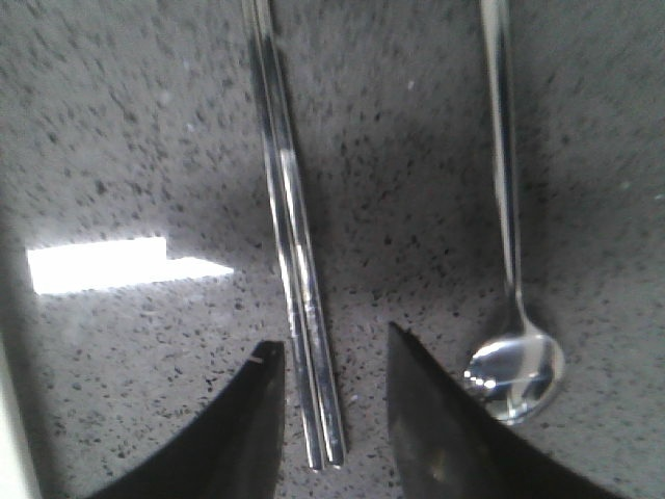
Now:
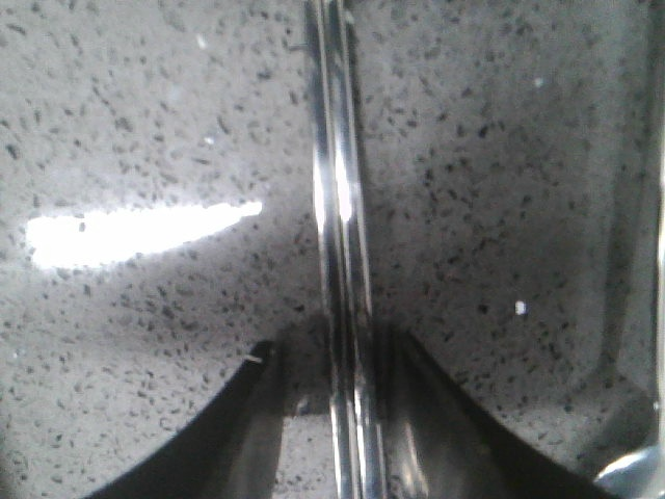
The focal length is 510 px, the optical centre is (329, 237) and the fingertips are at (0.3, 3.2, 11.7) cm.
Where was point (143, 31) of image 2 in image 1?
[144, 56]
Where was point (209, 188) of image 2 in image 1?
[191, 160]
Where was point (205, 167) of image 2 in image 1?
[187, 146]
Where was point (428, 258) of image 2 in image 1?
[347, 206]
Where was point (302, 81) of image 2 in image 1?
[252, 86]
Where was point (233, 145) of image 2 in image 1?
[207, 129]
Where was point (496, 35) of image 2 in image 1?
[381, 53]
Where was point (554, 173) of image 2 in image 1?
[427, 143]
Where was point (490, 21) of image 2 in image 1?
[377, 44]
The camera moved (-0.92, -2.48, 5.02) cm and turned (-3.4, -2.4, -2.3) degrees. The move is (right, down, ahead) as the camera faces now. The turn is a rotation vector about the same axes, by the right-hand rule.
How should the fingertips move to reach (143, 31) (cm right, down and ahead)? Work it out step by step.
In image 1: (144, 56)
Lens distortion: small
Corrected for the turn = (144, 56) rotated by (3.4, 2.4, 2.3) degrees = (172, 17)
Disparity in x = 172 - 143 = 29 px
Pixels from centre = 172 - 329 = -157 px
Depth = (focal length * move right - pixels from centre * move ahead) / disparity = (510 * (-0.92) - (-157) * 5.02) / 29 = (-469.2 - (-788.14)) / 29 = 318.94 / 29 = 11.0 cm
Right of the camera = (x - centre x) * depth / focal length = (143 - 329) * 11.0 / 510 = -4.0 cm
Down from the camera = (y - centre y) * depth / focal length = (31 - 237) * 11.0 / 510 = -4.4 cm
Offset = (right, down, depth) - fingertips = (-4.0, -4.4, 11.0) - (0.3, 3.2, 11.7) = (-4.3, -7.6, -0.7) cm
Is that point where the fingertips would close? no
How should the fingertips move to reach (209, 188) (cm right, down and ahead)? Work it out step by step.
In image 1: (191, 160)
Lens distortion: small
Corrected for the turn = (191, 160) rotated by (3.4, 2.4, 2.3) degrees = (216, 125)
Disparity in y = 125 - 188 = -63 px
Pixels from centre = 125 - 237 = -112 px
Depth = (focal length * move down - pixels from centre * move ahead) / disparity = (510 * (-2.48) - (-112) * 5.02) / (-63) = (-1264.8 - (-562.24)) / (-63) = -702.56 / (-63) = 11.2 cm
Right of the camera = (x - centre x) * depth / focal length = (209 - 329) * 11.2 / 510 = -2.6 cm
Down from the camera = (y - centre y) * depth / focal length = (188 - 237) * 11.2 / 510 = -1.1 cm
Offset = (right, down, depth) - fingertips = (-2.6, -1.1, 11.2) - (0.3, 3.2, 11.7) = (-2.9, -4.3, -0.5) cm
Is that point where the fingertips would close? no
